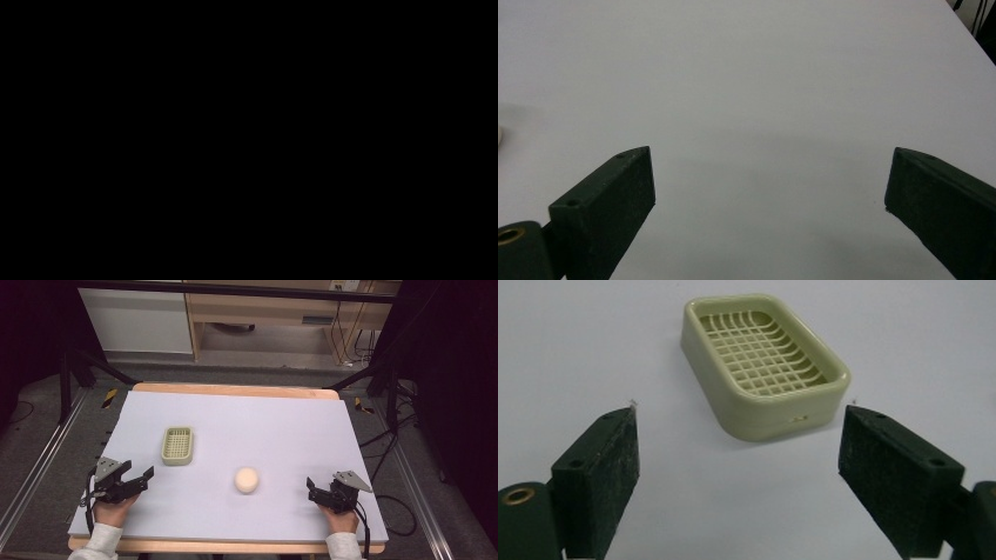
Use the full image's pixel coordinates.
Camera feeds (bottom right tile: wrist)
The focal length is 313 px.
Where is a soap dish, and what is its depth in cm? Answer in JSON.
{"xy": [765, 362], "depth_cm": 22.8}
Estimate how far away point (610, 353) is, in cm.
23.8
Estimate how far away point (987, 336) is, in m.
0.321
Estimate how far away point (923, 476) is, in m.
0.069
